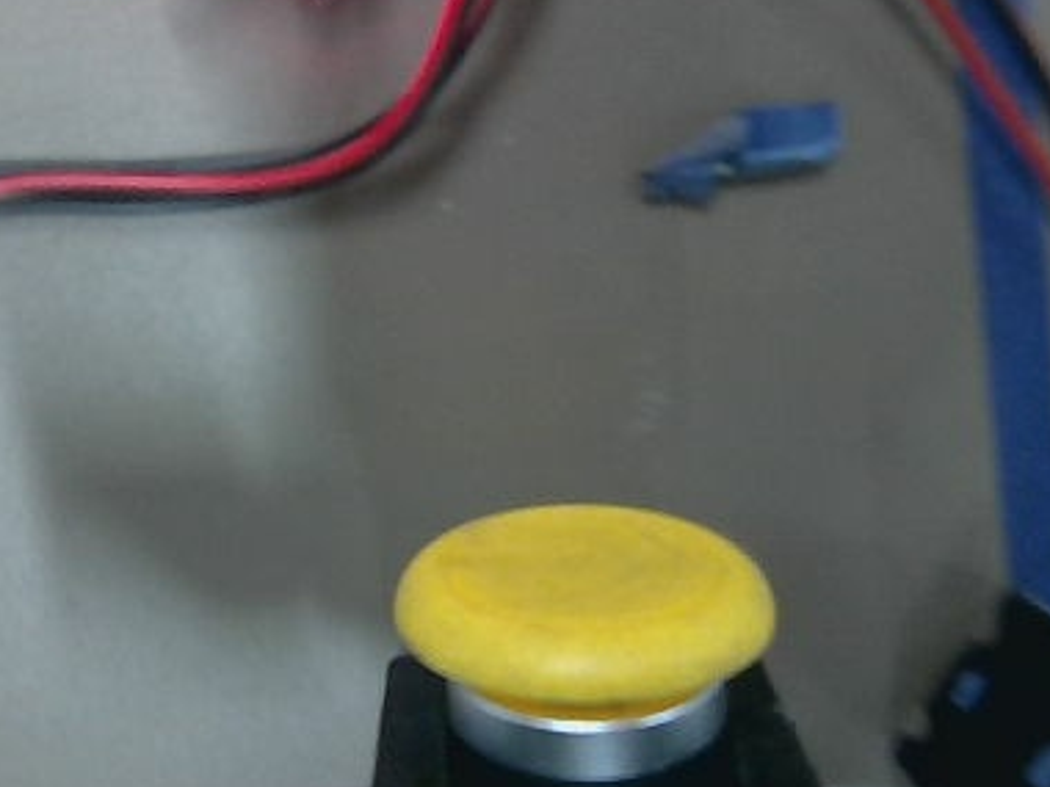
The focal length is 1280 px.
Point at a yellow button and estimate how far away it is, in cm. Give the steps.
Pixel: (595, 614)
Edge pixels: (396, 613), (775, 613)
Size in the image = 775 - 396 = 379 px
True size ≈ 3.8 cm
Depth = focal length × true size / size in the image = 1280 × 3.8 / 379 = 12.8 cm
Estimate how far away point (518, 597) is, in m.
0.125
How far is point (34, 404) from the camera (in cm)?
16.5
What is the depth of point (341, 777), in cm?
17.4
